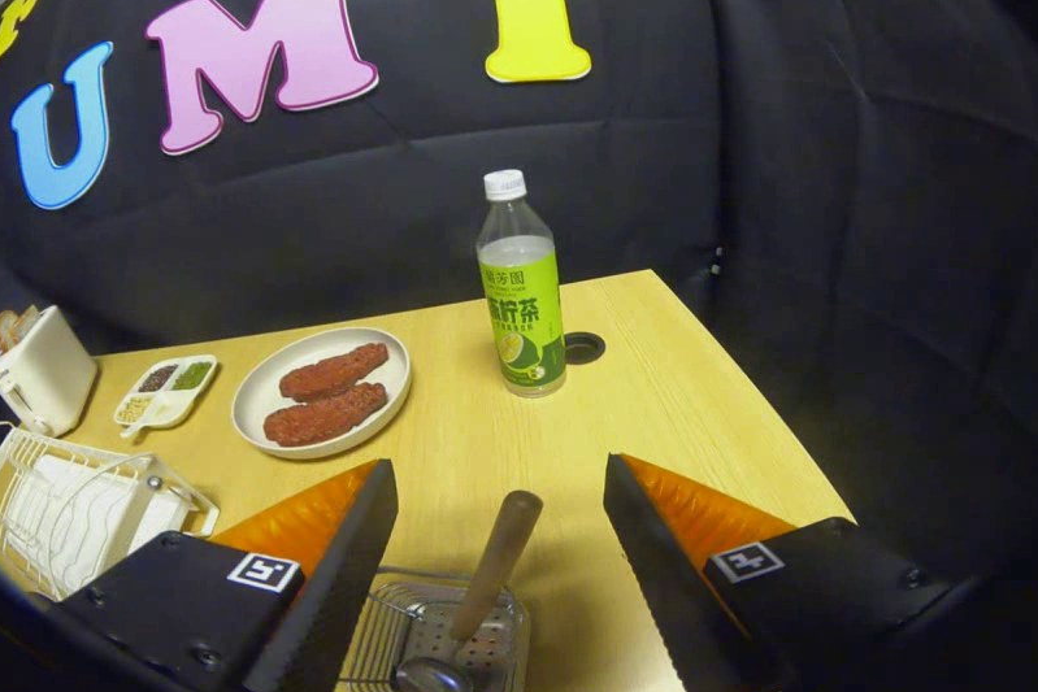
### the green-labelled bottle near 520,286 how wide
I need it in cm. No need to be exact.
Maybe 6 centimeters.

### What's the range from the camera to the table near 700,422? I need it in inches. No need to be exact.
Approximately 12 inches.

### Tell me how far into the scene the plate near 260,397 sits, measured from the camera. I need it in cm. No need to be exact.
40 centimeters.

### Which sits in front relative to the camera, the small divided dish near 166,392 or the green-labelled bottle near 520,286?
The green-labelled bottle is closest.

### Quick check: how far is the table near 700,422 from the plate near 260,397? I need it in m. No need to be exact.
Close to 0.43 meters.

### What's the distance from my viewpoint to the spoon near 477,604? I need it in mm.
It's 125 millimeters away.

